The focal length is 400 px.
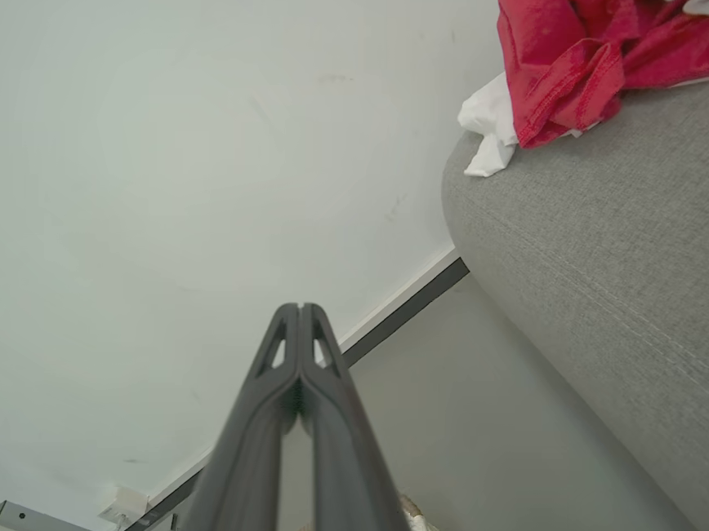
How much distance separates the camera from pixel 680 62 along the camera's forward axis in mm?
226

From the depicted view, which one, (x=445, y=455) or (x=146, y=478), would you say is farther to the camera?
(x=146, y=478)

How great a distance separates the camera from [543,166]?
29.5 cm

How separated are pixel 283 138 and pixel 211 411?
1.991 feet

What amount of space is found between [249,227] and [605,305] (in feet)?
1.78

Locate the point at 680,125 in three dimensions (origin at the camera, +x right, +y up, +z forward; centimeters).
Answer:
(16.8, 7.3, 22.5)

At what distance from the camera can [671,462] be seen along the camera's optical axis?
0.20 metres

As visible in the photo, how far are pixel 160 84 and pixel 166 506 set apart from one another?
0.99 meters

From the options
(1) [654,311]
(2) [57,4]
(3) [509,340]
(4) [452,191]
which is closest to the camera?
(1) [654,311]

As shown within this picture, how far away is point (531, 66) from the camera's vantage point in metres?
0.26

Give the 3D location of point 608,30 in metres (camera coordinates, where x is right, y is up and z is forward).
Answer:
(0.144, 0.135, 0.247)

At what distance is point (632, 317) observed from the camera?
0.699ft

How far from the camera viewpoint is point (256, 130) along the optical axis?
23.38 inches

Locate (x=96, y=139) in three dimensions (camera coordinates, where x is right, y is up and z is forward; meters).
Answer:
(-0.379, 0.187, 0.551)

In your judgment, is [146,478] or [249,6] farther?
[146,478]

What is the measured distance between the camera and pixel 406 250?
2.438ft

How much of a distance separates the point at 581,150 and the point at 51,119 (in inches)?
25.31

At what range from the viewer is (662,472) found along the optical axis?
8.63 inches

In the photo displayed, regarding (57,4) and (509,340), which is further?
(509,340)

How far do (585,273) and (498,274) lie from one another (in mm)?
99

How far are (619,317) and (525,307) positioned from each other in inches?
3.70

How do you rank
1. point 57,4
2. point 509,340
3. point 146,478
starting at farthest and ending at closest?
1. point 146,478
2. point 509,340
3. point 57,4

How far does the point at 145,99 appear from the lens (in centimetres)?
54.2
